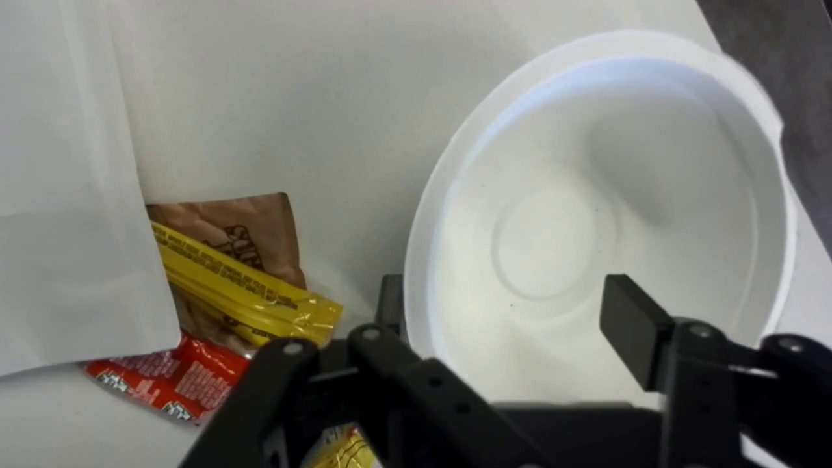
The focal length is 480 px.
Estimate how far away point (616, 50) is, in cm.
14.6
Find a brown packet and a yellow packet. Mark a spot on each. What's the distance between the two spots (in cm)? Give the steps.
Brown packet: at (244, 226), depth ≈ 16.4 cm
Yellow packet: at (267, 309), depth ≈ 16.4 cm
Gap in the image plane ≈ 3.0 cm
Depth gap = 16.4 - 16.4 = 0.0 cm
Straight-line distance = √(gap in the image plane² + depth gap²) = √(3.0² + 0.0²) = 3.0 cm
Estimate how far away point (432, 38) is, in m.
0.182
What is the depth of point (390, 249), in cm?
19.2
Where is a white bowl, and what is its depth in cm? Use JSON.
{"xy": [611, 174], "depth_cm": 21.1}
